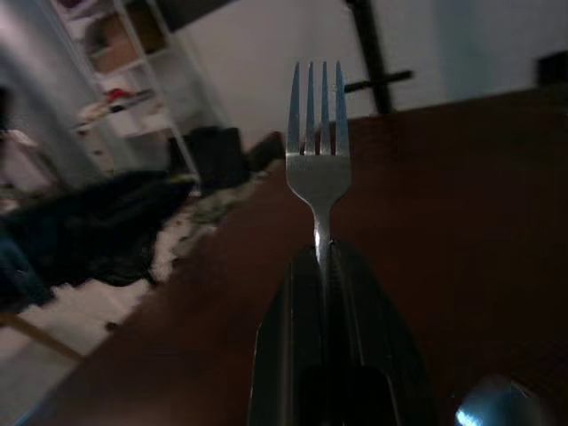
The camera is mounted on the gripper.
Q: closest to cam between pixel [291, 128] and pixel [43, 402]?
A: pixel [291, 128]
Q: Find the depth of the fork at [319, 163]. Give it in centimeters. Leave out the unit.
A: 13
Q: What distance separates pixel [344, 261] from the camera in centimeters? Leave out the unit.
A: 9
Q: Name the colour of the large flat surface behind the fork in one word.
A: Brown
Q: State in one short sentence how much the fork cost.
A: I can't tell the fork's price from this photo.
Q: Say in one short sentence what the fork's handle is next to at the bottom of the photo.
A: The fork's handle is next to the dark gripper.
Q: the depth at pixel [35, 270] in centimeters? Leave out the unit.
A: 18
